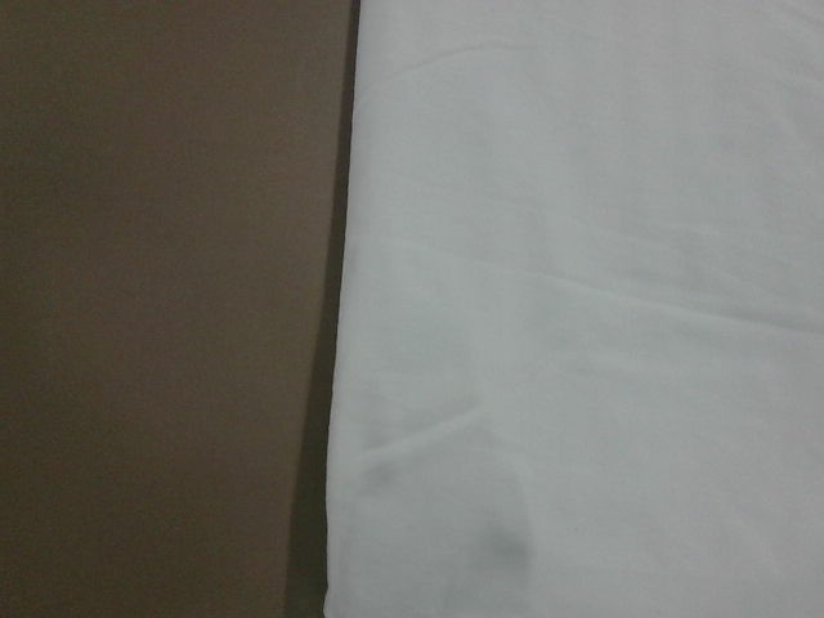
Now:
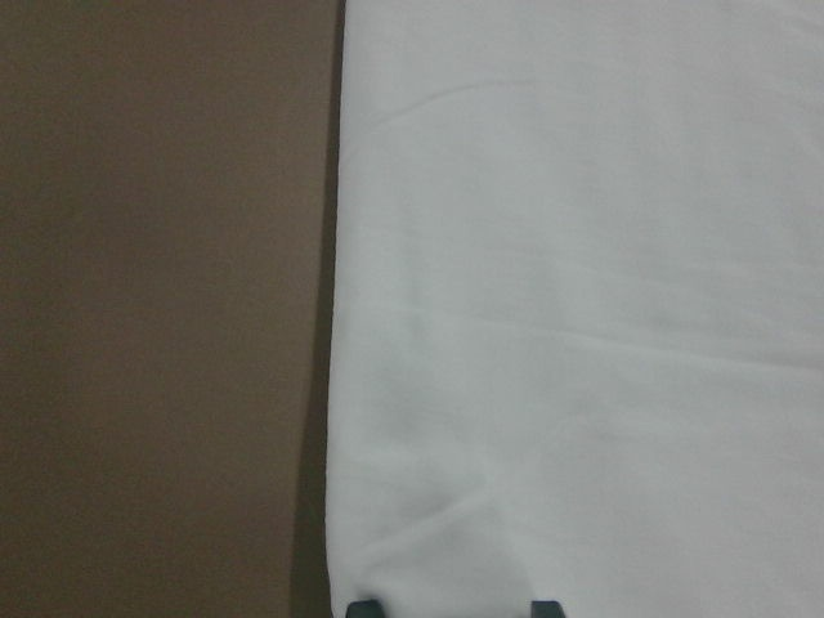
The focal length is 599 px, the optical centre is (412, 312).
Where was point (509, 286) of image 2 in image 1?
[506, 232]
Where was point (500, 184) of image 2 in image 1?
[501, 138]
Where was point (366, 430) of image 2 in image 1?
[372, 351]
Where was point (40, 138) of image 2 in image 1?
[75, 70]
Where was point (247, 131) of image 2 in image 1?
[269, 76]
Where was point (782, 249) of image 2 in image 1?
[756, 213]
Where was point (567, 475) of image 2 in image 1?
[550, 403]
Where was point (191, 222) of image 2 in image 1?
[215, 156]
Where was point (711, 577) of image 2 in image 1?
[675, 499]
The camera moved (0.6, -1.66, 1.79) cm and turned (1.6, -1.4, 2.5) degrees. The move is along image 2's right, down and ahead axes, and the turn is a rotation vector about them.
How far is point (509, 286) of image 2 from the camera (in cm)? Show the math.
Same point in image 1: (506, 232)
Lens distortion: small
Corrected for the turn = (506, 232) rotated by (-1.6, 1.4, -2.5) degrees = (517, 244)
Parallax in y = 244 - 286 = -42 px
Pixels from centre = 244 - 312 = -68 px
Depth = (focal length * move down - pixels from centre * move ahead) / parallax = (599 * (-1.66) - (-68) * 1.79) / (-42) = (-994.34 - (-121.72)) / (-42) = -872.62 / (-42) = 20.8 cm
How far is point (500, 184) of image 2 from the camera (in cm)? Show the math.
Same point in image 1: (501, 138)
Lens distortion: small
Corrected for the turn = (501, 138) rotated by (-1.6, 1.4, -2.5) degrees = (508, 151)
Parallax in y = 151 - 184 = -33 px
Pixels from centre = 151 - 312 = -161 px
Depth = (focal length * move down - pixels from centre * move ahead) / parallax = (599 * (-1.66) - (-161) * 1.79) / (-33) = (-994.34 - (-288.19)) / (-33) = -706.15 / (-33) = 21.4 cm
